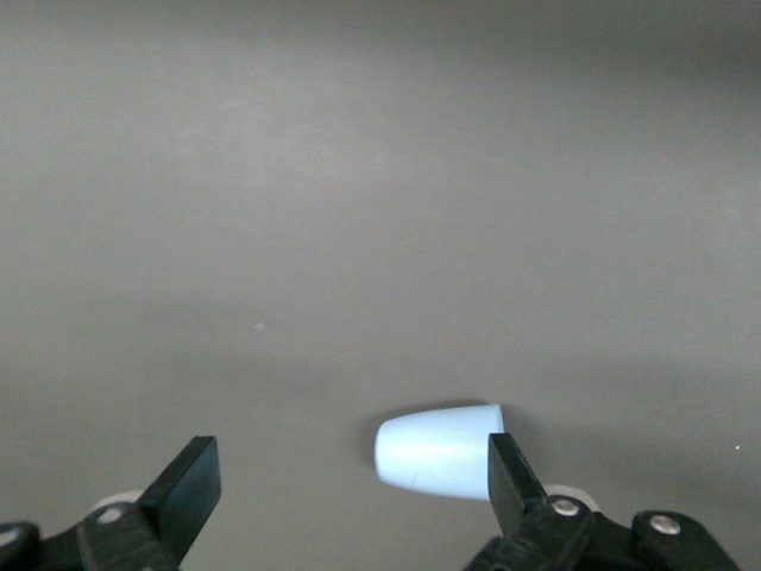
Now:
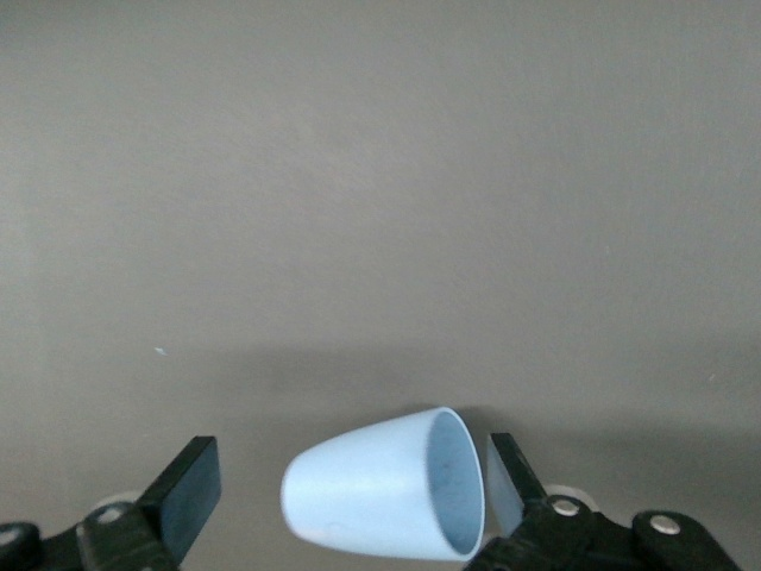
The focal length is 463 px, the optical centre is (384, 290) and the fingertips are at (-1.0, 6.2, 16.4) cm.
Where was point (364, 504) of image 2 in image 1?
[444, 462]
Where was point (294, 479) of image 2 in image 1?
[384, 440]
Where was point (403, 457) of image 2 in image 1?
[475, 435]
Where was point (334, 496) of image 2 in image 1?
[421, 455]
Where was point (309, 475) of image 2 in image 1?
[397, 437]
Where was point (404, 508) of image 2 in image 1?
[475, 468]
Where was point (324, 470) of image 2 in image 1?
[409, 435]
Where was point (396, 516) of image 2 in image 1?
[467, 472]
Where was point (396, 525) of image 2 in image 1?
[466, 478]
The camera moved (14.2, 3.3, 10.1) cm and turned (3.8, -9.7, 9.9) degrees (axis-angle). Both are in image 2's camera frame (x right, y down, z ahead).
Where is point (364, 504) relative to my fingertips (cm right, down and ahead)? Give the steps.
Match in image 1: (444, 462)
Lens distortion: small
With the camera's turn undone = (444, 462) rotated by (-3.8, 9.7, -9.9) degrees = (563, 485)
Disparity in x = 563 − 364 = 199 px
Pixels from centre = 563 − 384 = 179 px
Depth = (focal length × move right − pixels from centre × move ahead) ÷ disparity = (463 × 14.2 − 179 × 10.1) ÷ 199 = (6574.6 − 1807.9) ÷ 199 = 4766.7 ÷ 199 = 24.0 cm
Right of the camera ≈ -1.0 cm
Down from the camera ≈ 11.2 cm
From the fingertips = (right, down, depth) − fingertips = (-1.0, 11.2, 24.0) − (-1.0, 6.2, 16.4) = (0.0, 5.0, 7.6) cm
Would closing now pinch that exact spot? no
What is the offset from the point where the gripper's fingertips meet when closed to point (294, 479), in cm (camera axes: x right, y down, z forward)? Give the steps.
Match in image 1: (384, 440)
Lens distortion: small
With the camera's turn undone = (384, 440) rotated by (-3.8, 9.7, -9.9) degrees = (494, 469)
Disparity in x = 494 − 294 = 200 px
Pixels from centre = 494 − 384 = 110 px
Depth = (focal length × move right − pixels from centre × move ahead) ÷ disparity = (463 × 14.2 − 110 × 10.1) ÷ 200 = (6574.6 − 1111) ÷ 200 = 5463.6 ÷ 200 = 27.3 cm
Right of the camera ≈ -5.3 cm
Down from the camera ≈ 11.3 cm
From the fingertips = (right, down, depth) − fingertips = (-5.3, 11.3, 27.3) − (-1.0, 6.2, 16.4) = (-4.3, 5.1, 10.9) cm
Would closing now pinch that exact spot? no
